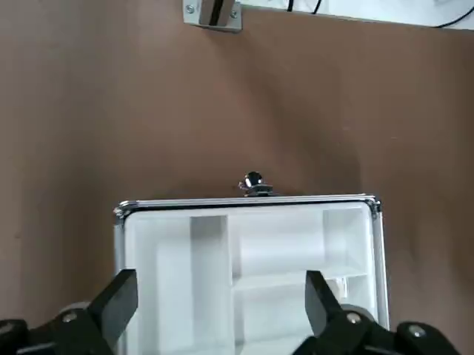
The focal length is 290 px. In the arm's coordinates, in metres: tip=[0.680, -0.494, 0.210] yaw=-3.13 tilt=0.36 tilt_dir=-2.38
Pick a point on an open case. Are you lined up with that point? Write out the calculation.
Open case: at (296, 198)
Where the gripper would land: (197, 247)
Error right in the image: about 0.087 m
Error up in the image: about 0.047 m
Image right, in the arm's axes = (cos(yaw), sin(yaw)) = (cos(-3.13), sin(-3.13)) = (-1.000, -0.012)
Image up, in the arm's axes = (-sin(yaw), cos(yaw)) = (0.012, -1.000)
Move = error right * image right + error up * image up = 0.087 * (-1.000, -0.012) + 0.047 * (0.012, -1.000) = (-0.086, -0.048) m
New position = tip + move = (0.680, -0.494) + (-0.086, -0.048) = (0.594, -0.542) m
Distance to move = sqrt((-0.086)^2 + (-0.048)^2) = 0.098 m
Lined up (within 0.02 m)? 0.098 >= 0.02, so no
